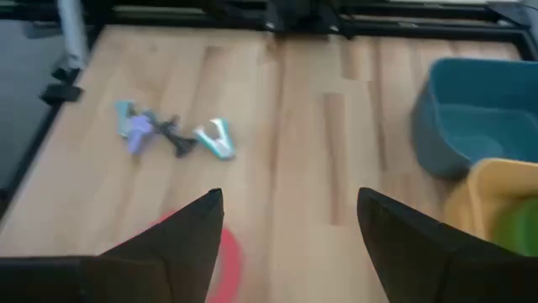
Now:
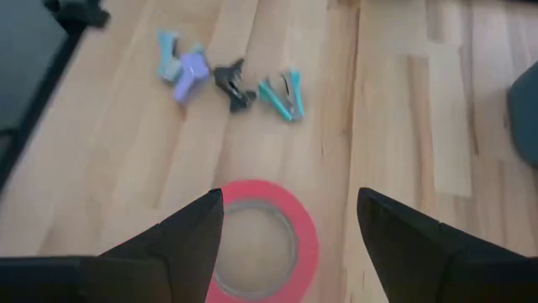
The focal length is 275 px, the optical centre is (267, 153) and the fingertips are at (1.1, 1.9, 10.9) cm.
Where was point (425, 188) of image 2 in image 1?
[339, 206]
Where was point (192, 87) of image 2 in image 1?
[142, 141]
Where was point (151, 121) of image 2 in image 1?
[112, 171]
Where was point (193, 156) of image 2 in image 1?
[145, 196]
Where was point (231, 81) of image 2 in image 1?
[170, 133]
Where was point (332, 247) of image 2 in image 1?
[258, 265]
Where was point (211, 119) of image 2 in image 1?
[161, 164]
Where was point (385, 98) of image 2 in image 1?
[305, 132]
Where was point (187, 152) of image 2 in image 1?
[139, 193]
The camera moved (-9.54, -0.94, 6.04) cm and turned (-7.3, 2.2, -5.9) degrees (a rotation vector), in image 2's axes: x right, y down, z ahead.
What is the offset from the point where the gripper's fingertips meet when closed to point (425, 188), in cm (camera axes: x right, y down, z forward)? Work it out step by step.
Same point in image 1: (339, 206)
Lens distortion: small
With the camera's turn undone = (339, 206) rotated by (7.3, -2.2, 5.9) degrees = (323, 176)
Parallax in x = 323 − 425 = -102 px
Pixels from centre = 323 − 267 = 56 px
Depth = (focal length × move right − pixels from centre × move ahead) / parallax = (275 × (-9.54) − 56 × 6.04) / (-102) = (-2623.5 − 338.24) / (-102) = -2961.74 / (-102) = 29.0 cm
Right of the camera ≈ 16.9 cm
Down from the camera ≈ 3.8 cm
From the fingertips = (right, down, depth) − fingertips = (16.9, 3.8, 29.0) − (1.1, 1.9, 10.9) = (15.8, 1.9, 18.1) cm
Would the fingertips close on that exact spot? no
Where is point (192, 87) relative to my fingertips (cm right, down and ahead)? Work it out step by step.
Same point in image 1: (142, 141)
Lens distortion: small
With the camera's turn undone = (142, 141) rotated by (7.3, -2.2, 5.9) degrees = (131, 91)
Parallax in x = 131 − 192 = -61 px
Pixels from centre = 131 − 267 = -136 px
Depth = (focal length × move right − pixels from centre × move ahead) / parallax = (275 × (-9.54) − (-136) × 6.04) / (-61) = (-2623.5 − (-821.44)) / (-61) = -1802.06 / (-61) = 29.5 cm
Right of the camera = (x − centre x) × depth / focal length = (192 − 267) × 29.5 / 275 = -8.0 cm
Down from the camera = (y − centre y) × depth / focal length = (87 − 153) × 29.5 / 275 = -7.1 cm
From the fingertips = (right, down, depth) − fingertips = (-8.0, -7.1, 29.5) − (1.1, 1.9, 10.9) = (-9.1, -9.0, 18.6) cm
Would the fingertips close on that exact spot? no
